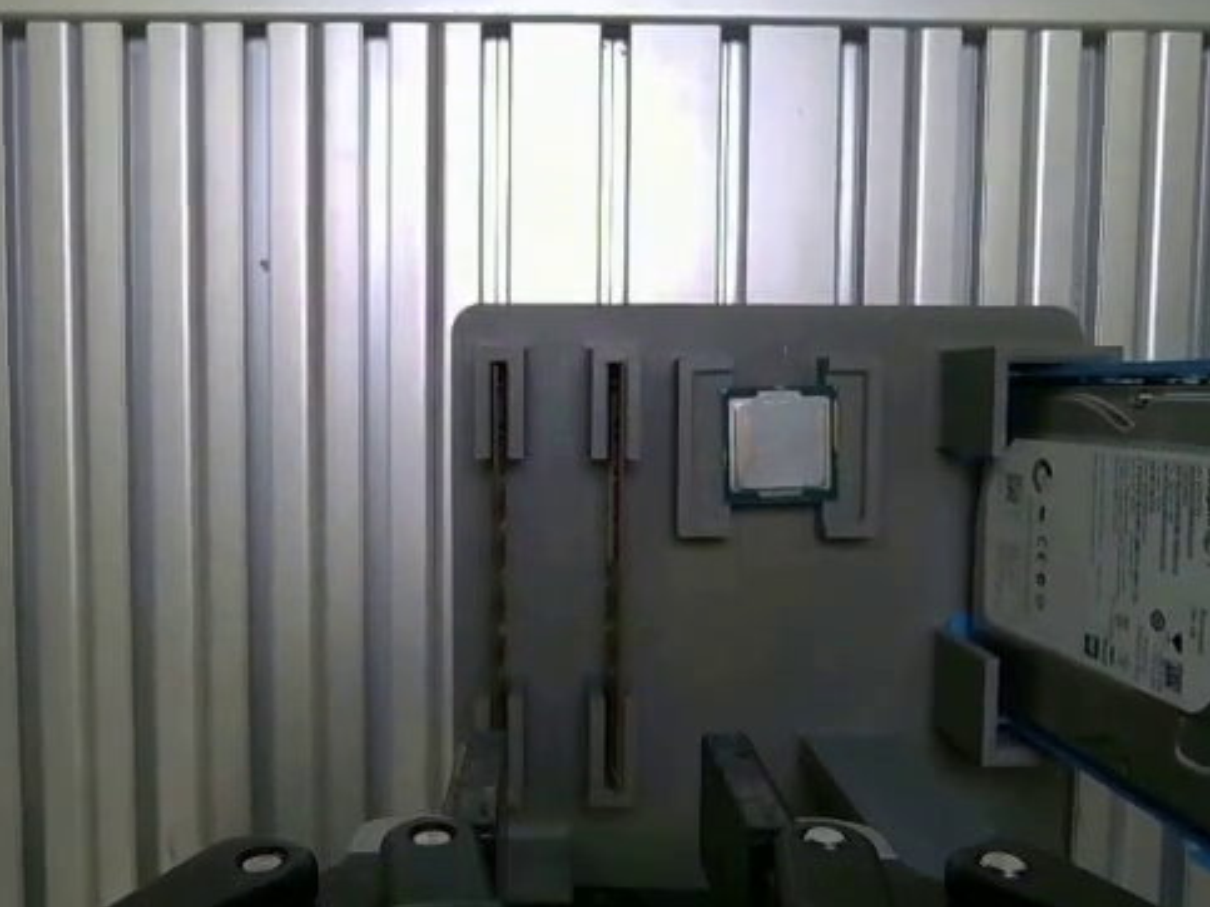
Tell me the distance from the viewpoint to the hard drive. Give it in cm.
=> roughly 23.3 cm
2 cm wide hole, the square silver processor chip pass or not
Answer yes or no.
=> no
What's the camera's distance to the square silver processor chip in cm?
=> roughly 31.1 cm
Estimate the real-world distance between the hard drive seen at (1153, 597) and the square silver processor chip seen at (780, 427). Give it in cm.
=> roughly 11.3 cm
